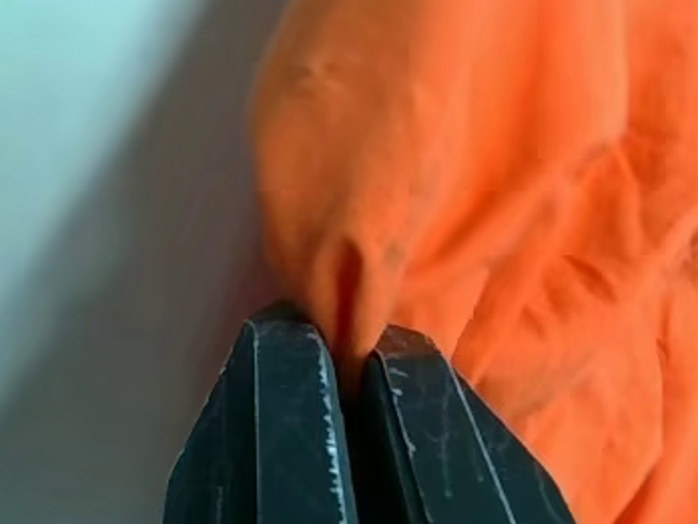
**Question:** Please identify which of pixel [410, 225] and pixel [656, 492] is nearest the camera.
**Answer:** pixel [410, 225]

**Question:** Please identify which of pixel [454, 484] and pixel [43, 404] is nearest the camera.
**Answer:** pixel [454, 484]

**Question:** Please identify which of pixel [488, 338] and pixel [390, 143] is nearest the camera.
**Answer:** pixel [390, 143]

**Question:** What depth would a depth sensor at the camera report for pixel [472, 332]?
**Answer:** 11.6 centimetres

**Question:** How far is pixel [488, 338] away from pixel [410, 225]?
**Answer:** 3.8 centimetres

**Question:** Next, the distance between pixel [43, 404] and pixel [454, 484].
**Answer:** 7.0 centimetres

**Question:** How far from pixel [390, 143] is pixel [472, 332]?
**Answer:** 4.0 centimetres

